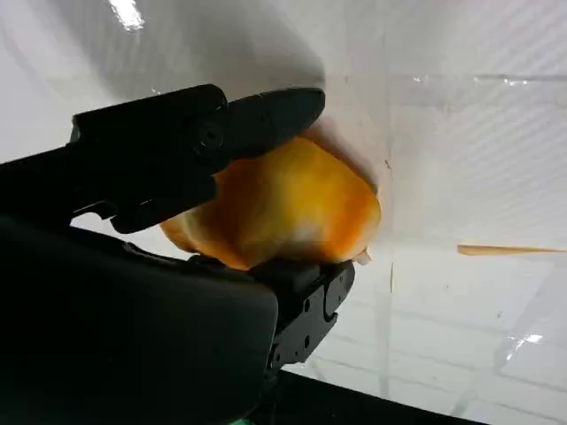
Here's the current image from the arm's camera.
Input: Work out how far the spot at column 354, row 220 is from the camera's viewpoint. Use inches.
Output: 5.3
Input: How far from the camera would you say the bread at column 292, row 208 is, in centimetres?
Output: 11.4
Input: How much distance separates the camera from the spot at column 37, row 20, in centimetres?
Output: 14.5
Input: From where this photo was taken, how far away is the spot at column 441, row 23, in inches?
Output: 3.9
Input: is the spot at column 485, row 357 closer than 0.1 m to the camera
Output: no
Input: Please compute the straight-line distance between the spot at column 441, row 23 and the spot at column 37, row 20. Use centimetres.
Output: 15.8
